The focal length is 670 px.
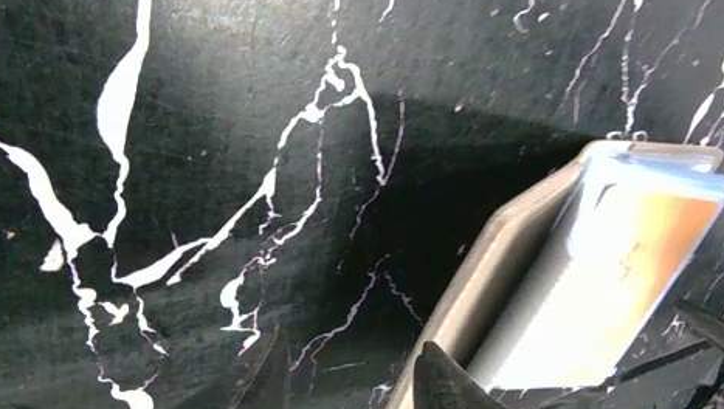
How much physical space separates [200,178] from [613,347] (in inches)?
7.21

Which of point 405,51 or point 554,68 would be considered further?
point 554,68

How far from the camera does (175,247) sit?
151mm

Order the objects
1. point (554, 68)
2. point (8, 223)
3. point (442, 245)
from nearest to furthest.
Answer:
point (8, 223)
point (554, 68)
point (442, 245)

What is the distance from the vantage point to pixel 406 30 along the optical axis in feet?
0.489

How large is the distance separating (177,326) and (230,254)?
2.4cm

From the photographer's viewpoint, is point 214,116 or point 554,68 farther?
point 554,68

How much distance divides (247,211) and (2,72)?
6.0 cm

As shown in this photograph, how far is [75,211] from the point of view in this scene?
5.24 inches

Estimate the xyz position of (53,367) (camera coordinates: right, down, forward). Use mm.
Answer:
(-72, 38, 153)

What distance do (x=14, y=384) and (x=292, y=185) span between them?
7.9 centimetres

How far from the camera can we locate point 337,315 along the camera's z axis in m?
0.195

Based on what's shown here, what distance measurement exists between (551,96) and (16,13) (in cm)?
13.2

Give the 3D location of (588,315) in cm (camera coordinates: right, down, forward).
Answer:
(7.9, 3.9, 23.3)

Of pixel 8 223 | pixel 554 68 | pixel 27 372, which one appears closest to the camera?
pixel 8 223

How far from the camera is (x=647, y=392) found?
0.396 metres

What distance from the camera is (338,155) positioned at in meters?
0.160

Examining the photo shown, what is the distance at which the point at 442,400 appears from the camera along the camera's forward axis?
97mm

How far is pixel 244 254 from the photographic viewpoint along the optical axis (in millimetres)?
163

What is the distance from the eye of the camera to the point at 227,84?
13.4cm

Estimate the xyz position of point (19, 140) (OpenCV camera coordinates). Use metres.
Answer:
(-0.061, -0.011, 0.120)

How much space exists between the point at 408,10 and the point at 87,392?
119 mm

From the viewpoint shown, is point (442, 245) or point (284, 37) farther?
point (442, 245)
